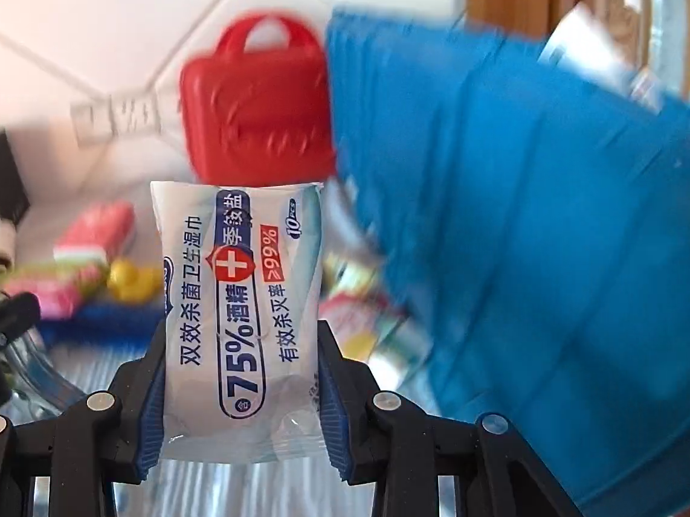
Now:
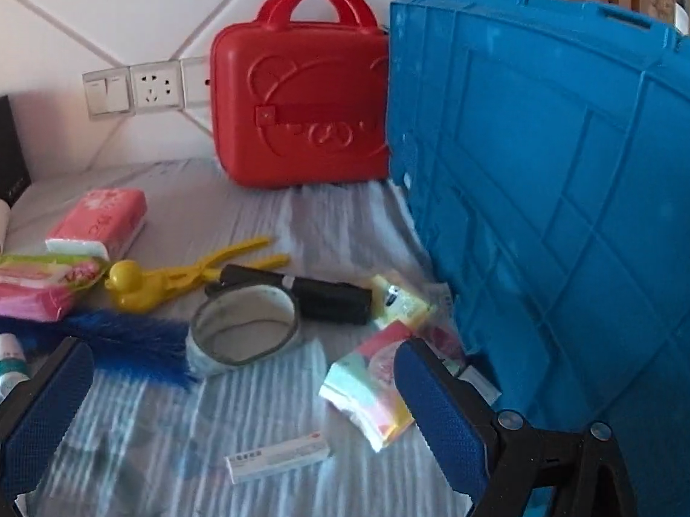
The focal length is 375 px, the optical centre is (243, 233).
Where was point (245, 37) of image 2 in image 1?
[206, 68]
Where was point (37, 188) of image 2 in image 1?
[37, 210]
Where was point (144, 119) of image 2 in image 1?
[127, 144]
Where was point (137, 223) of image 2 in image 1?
[129, 230]
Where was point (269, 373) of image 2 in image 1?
hidden
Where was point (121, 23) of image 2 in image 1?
[100, 60]
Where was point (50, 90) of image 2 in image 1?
[42, 122]
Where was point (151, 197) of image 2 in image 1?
[138, 209]
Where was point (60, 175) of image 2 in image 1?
[56, 198]
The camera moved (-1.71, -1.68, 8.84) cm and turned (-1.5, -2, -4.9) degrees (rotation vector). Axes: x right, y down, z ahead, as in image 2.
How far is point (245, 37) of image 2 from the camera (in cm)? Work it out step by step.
Same point in image 1: (206, 68)
Lens distortion: too large to triangulate
Depth ≈ 42.1 cm
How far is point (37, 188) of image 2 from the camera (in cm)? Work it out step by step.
Same point in image 1: (37, 210)
Lens distortion: too large to triangulate
Depth ≈ 59.6 cm
